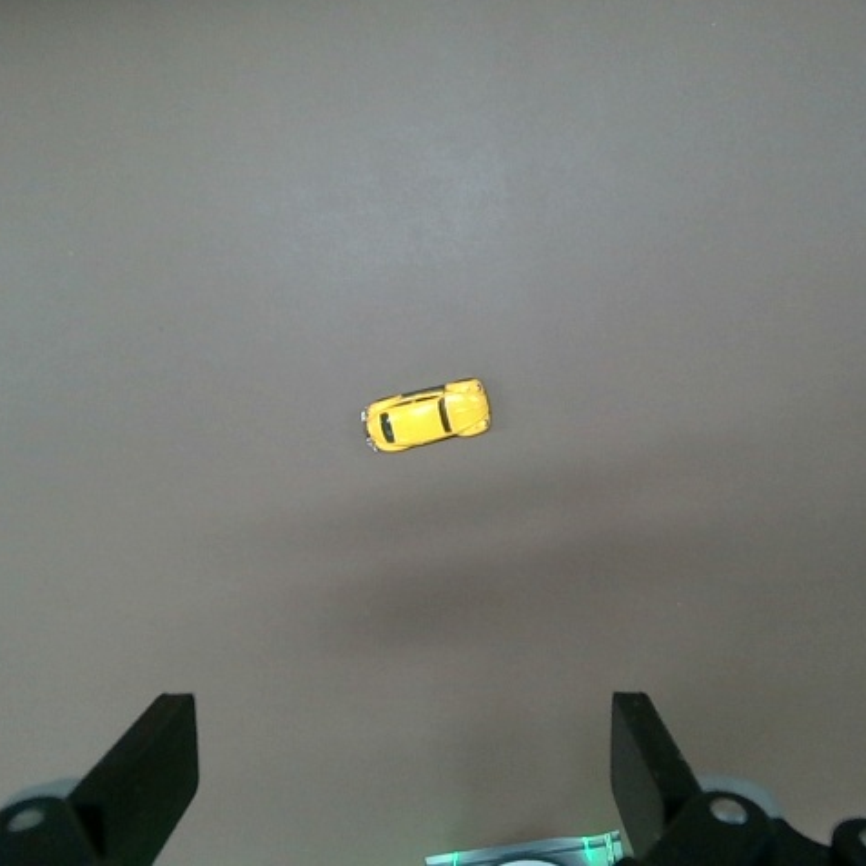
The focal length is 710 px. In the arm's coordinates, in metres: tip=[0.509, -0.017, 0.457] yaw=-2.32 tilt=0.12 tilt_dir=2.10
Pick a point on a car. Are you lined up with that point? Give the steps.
Car: at (427, 413)
Spot straight below the gripper: (456, 405)
Gap right in the image ≈ -0.024 m
Gap up in the image ≈ -0.005 m
Image right, in the arm's axes = (cos(yaw), sin(yaw)) = (cos(-2.32), sin(-2.32)) = (-0.681, -0.732)
Image up, in the arm's axes = (-sin(yaw), cos(yaw)) = (0.732, -0.681)
Move = gap right × image right + gap up × image up = -0.024 × (-0.681, -0.732) + (-0.005) × (0.732, -0.681) = (0.013, 0.021) m
Goal = tip + move = (0.509, -0.017) + (0.013, 0.021) = (0.522, 0.004) m
Distance to move = √(0.013² + 0.021²) = 0.025 m
Lined up (within 0.02 m)? 0.025 ≥ 0.02, so no
